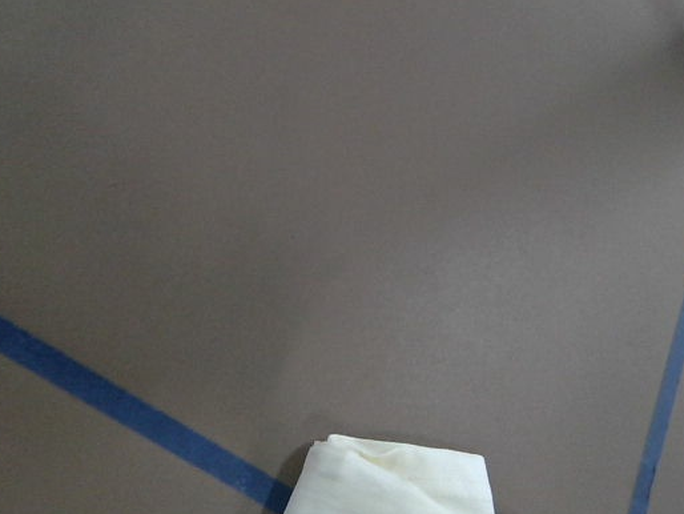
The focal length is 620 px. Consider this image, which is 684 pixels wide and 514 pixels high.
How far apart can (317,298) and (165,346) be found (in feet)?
0.219

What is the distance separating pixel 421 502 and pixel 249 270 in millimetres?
120

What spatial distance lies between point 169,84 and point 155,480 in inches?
6.36

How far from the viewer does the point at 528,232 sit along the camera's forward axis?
33.1 cm

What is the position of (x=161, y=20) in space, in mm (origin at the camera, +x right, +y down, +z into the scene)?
(-79, -104, 276)

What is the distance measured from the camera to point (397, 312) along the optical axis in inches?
11.06

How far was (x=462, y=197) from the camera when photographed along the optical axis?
0.318 m

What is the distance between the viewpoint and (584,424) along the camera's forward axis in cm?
31.0

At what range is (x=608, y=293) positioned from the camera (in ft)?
1.127

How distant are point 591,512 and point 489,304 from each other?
0.367 feet

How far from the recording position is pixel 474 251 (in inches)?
12.25

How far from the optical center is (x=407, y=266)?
291 mm

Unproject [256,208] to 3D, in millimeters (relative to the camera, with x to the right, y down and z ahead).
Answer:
(-37, -21, 267)

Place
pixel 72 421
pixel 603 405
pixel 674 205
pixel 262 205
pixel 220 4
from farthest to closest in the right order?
1. pixel 674 205
2. pixel 603 405
3. pixel 220 4
4. pixel 262 205
5. pixel 72 421

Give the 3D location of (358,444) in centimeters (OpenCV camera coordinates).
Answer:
(0.7, 7.7, 25.2)

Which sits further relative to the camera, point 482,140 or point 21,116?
point 482,140

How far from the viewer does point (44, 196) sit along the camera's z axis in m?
0.233

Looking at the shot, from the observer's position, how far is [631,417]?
1.065ft

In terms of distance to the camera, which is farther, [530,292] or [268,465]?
[530,292]

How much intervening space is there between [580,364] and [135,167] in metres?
0.237

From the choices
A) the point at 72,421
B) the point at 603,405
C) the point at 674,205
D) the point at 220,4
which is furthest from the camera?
the point at 674,205

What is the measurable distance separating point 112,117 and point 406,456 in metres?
0.185

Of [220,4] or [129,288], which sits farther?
[220,4]
